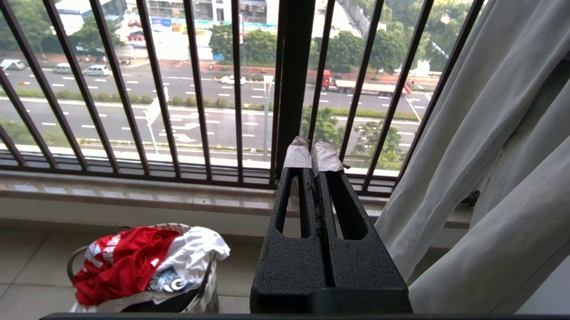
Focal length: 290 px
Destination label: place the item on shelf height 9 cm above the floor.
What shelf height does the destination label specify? 9 cm
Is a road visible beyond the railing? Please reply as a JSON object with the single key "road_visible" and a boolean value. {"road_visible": true}
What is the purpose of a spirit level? A spirit level is used to check whether a surface is perfectly horizontal or vertical.
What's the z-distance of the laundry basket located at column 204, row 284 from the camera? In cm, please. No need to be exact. 78 cm
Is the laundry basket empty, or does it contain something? It contains clothes.
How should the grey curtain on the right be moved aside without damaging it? Grip the fabric gently and slide it sideways slowly, without pulling downwards.
